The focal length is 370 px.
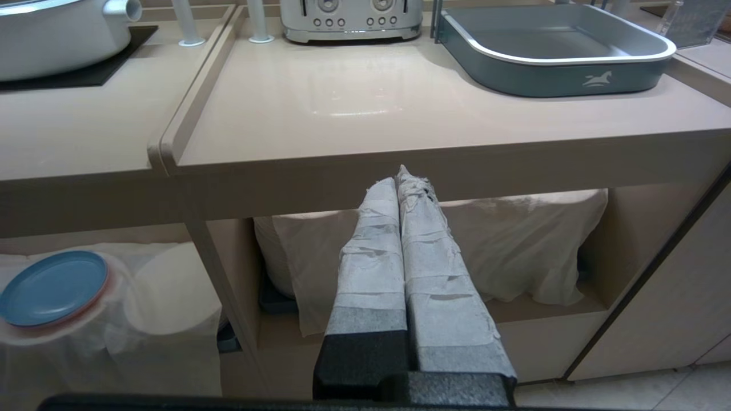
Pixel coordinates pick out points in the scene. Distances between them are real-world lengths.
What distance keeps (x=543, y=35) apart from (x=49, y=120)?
0.918m

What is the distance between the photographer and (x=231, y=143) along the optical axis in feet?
1.564

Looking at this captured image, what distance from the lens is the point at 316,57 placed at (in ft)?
2.330

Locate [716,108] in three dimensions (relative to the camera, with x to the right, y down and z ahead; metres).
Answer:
(0.532, -0.154, 0.548)

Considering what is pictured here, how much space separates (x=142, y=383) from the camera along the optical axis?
2.495 feet

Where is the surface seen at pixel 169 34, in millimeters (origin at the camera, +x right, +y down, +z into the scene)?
(-445, -394, 816)

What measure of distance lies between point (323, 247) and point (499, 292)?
1.392 ft

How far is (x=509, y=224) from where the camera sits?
736 mm

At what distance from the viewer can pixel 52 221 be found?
0.472 m

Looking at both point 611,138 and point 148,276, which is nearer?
point 611,138

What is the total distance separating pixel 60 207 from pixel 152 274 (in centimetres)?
40.2

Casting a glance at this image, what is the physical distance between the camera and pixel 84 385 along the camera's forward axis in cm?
73.4

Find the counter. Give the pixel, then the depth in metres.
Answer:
[400,108], 0.547 metres

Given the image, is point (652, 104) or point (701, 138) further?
point (652, 104)

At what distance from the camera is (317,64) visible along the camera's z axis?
680 mm

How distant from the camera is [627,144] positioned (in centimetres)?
50.0

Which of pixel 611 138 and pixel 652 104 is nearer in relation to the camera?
pixel 611 138

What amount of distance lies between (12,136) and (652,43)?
3.285 ft
